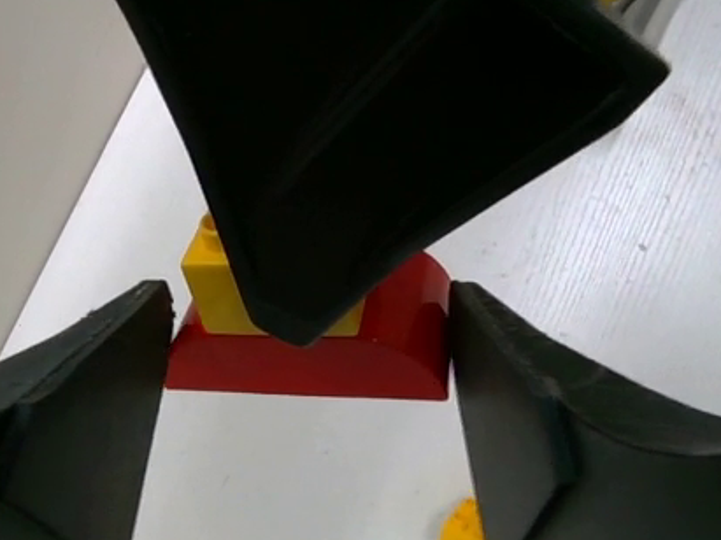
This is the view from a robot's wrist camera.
### Between the claim that the studded yellow block located at column 206, row 265 is further left than the red lego located at column 395, row 360 and the claim that the red lego located at column 395, row 360 is further left than the studded yellow block located at column 206, row 265, which is mistaken, the second claim or the first claim?
the second claim

### If you reflected this image in a mirror held along its bottom edge, would the reflection show the studded yellow block located at column 206, row 265 to the right or left of the red lego located at column 395, row 360?
left

